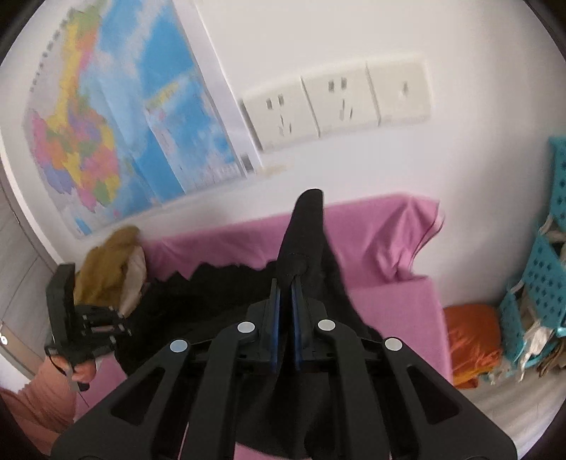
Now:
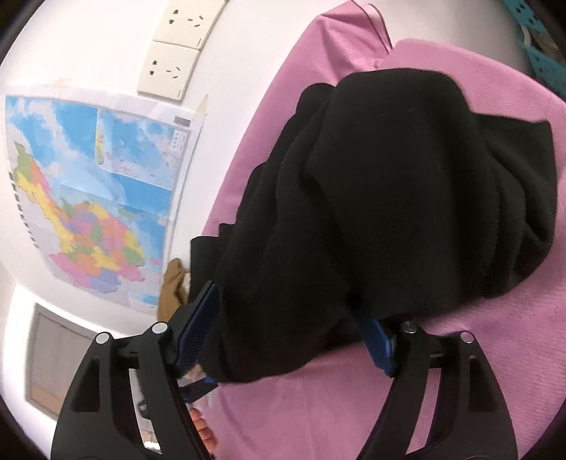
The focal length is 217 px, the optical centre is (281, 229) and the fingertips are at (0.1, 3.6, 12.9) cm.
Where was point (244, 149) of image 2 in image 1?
[263, 225]
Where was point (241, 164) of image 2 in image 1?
[251, 232]
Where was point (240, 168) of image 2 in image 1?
[247, 234]
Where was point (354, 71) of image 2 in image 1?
[385, 251]
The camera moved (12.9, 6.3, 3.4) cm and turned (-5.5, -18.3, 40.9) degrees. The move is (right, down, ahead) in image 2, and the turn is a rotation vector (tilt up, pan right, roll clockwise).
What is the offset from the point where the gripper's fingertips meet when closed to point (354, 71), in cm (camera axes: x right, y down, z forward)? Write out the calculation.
In image 1: (385, 251)
Lens distortion: large, but it mostly cancels out here
Without the rotation = (385, 251) rotated by (5.5, 18.3, -40.9) degrees = (462, 114)
Parallax in x = 462 - 354 = 108 px
Pixels from centre = 462 - 281 = 181 px
Depth = (focal length * move right - pixels from centre * move ahead) / parallax = (217 * 12.9 - 181 * 3.4) / 108 = (2799.3 - 615.4) / 108 = 2183.9 / 108 = 20.2 cm
Right of the camera: about 8.9 cm
Down from the camera: about -19.3 cm
Offset = (right, down, depth) - fingertips = (8.9, -19.3, 20.2) - (0.1, 3.6, 12.9) = (8.8, -22.9, 7.3) cm
Would the fingertips close on that exact spot? no
